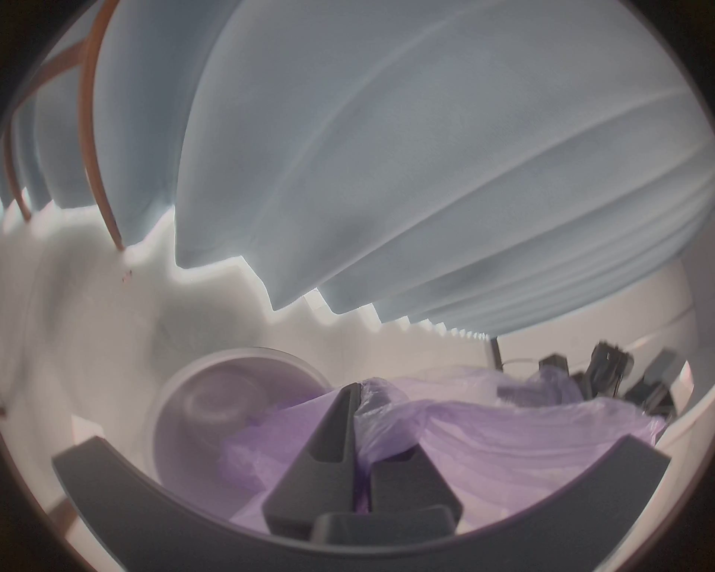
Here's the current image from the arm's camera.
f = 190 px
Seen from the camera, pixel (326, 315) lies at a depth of fifty-seven centimetres.
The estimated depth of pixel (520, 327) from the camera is one hundred fifty-eight centimetres.
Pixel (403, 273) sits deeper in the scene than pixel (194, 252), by twelve centimetres.
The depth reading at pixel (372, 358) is fifty-eight centimetres.
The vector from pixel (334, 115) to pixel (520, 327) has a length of two hundred twenty-seven centimetres.
